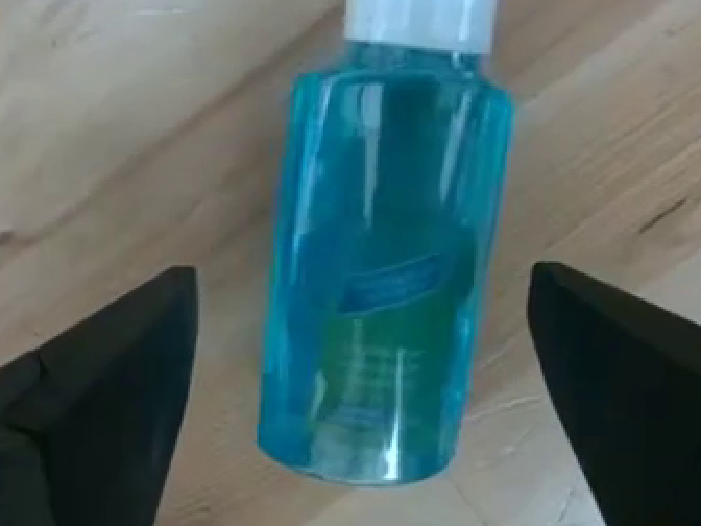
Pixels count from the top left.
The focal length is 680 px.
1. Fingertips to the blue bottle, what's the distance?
0.013 metres.
